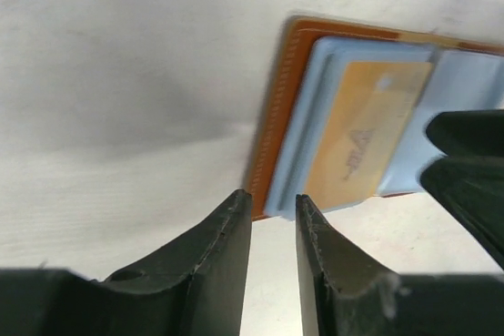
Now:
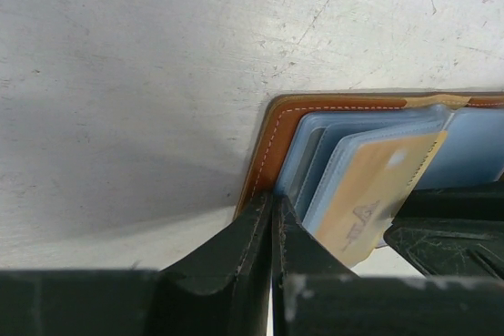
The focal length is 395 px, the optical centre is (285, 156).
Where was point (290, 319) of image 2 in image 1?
on the gripper
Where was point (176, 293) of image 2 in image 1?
on the gripper
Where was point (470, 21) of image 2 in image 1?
out of view
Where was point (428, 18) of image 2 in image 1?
out of view
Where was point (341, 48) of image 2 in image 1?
out of view
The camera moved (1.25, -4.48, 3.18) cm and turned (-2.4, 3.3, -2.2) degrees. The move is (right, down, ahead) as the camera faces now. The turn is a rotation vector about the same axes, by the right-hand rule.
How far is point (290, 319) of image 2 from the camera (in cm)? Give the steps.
In image 1: it moves with the camera, so can't triangulate
Estimated depth ~ 3.0 cm
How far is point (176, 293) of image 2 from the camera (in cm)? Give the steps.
In image 1: it moves with the camera, so can't triangulate
Estimated depth ~ 3.8 cm
